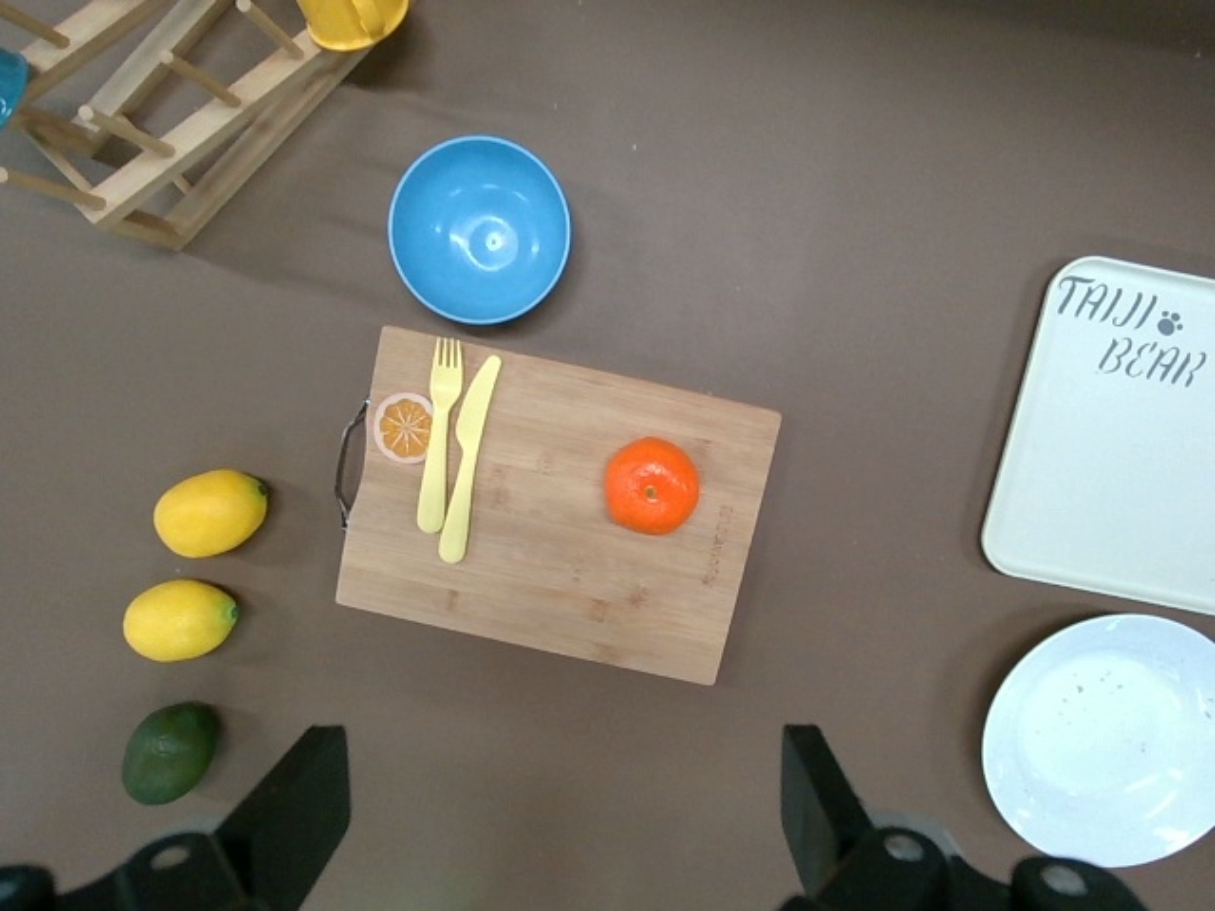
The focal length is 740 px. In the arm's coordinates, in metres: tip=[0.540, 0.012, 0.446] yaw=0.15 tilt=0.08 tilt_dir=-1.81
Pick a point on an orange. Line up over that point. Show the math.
Orange: pixel (652, 479)
Spot straight below the gripper: (616, 460)
Offset right in the image ≈ 0.026 m
Offset up in the image ≈ -0.012 m
Image right, in the arm's axes = (cos(yaw), sin(yaw)) = (cos(0.15), sin(0.15)) = (0.989, 0.149)
Image up, in the arm's axes = (-sin(yaw), cos(yaw)) = (-0.149, 0.989)
Move = offset right × image right + offset up × image up = 0.026 × (0.989, 0.149) + (-0.012) × (-0.149, 0.989) = (0.028, -0.008) m
Goal = tip + move = (0.540, 0.012) + (0.028, -0.008) = (0.568, 0.004) m
Length of the move = √(0.028² + (-0.008)²) = 0.029 m
Lined up to begin with (within 0.02 m)? 0.029 ≥ 0.02, so no
